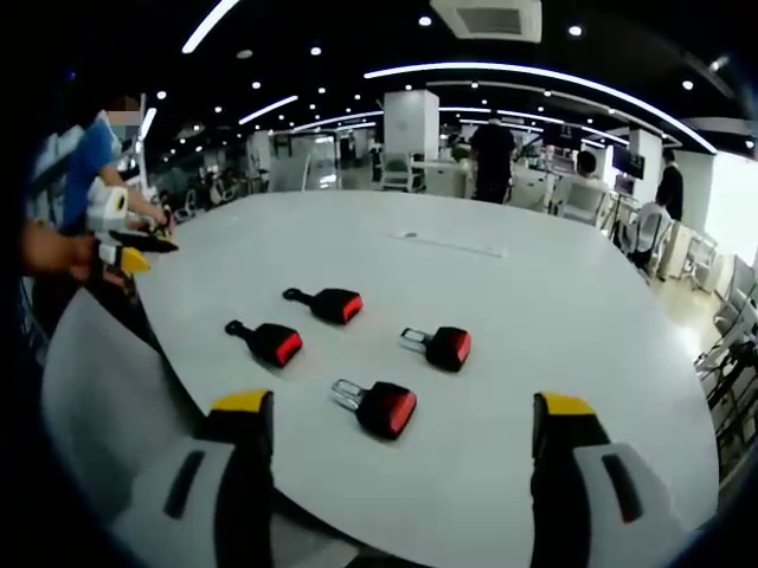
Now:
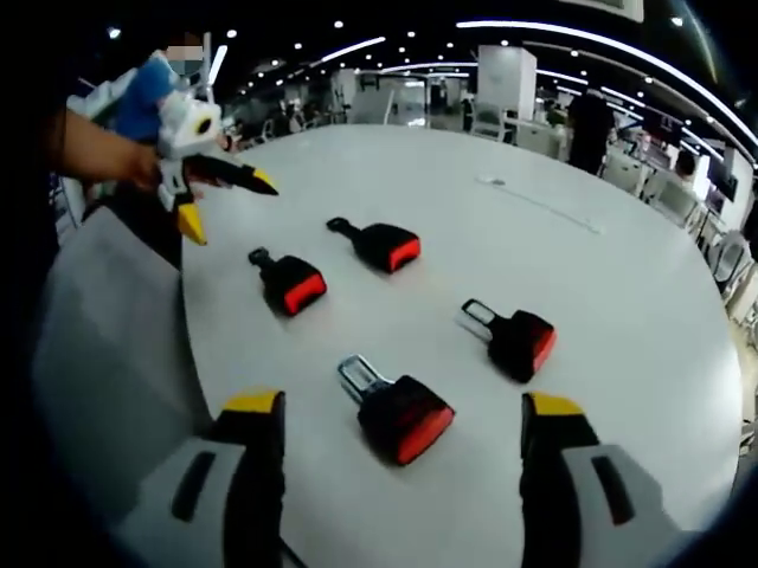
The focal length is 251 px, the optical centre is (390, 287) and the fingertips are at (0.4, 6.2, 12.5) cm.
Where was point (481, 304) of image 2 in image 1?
[414, 330]
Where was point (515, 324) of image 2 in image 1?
[440, 337]
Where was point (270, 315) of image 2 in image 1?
[263, 370]
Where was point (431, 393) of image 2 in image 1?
[398, 386]
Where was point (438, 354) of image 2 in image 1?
[393, 367]
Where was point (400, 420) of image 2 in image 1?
[384, 404]
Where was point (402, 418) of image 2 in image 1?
[384, 403]
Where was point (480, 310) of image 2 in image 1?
[414, 334]
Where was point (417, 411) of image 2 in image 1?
[392, 397]
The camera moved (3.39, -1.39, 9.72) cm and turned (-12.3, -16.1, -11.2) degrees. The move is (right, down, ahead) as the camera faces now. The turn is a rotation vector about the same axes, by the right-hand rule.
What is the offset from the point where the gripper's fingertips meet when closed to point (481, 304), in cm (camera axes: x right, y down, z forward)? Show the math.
In image 1: (414, 330)
Lens distortion: small
With the camera's turn undone = (414, 330) rotated by (12.3, 16.1, 11.2) degrees = (484, 288)
Shift in y = 288 - 304 = -16 px
Pixels from centre = 288 - 287 = 1 px
Depth = (focal length * move down - pixels from centre * move ahead) / shift = (251 * (-1.39) - 1 * 9.72) / (-16) = (-348.89 - 9.72) / (-16) = -358.61 / (-16) = 22.4 cm
Right of the camera ≈ 8.5 cm
Down from the camera ≈ 1.6 cm
From the fingertips = (right, down, depth) - fingertips = (8.5, 1.6, 22.4) - (0.4, 6.2, 12.5) = (8.1, -4.6, 9.9) cm
If I closed now, would that point be between the fingertips? no
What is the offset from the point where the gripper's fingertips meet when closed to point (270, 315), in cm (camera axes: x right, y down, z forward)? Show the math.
In image 1: (263, 370)
Lens distortion: too large to triangulate
Depth by eye ≈ 23.6 cm
Right of the camera ≈ -12.3 cm
Down from the camera ≈ 2.8 cm
From the fingertips = (right, down, depth) - fingertips = (-12.3, 2.8, 23.6) - (0.4, 6.2, 12.5) = (-12.7, -3.4, 11.1) cm
If I closed now, would that point be between the fingertips? no
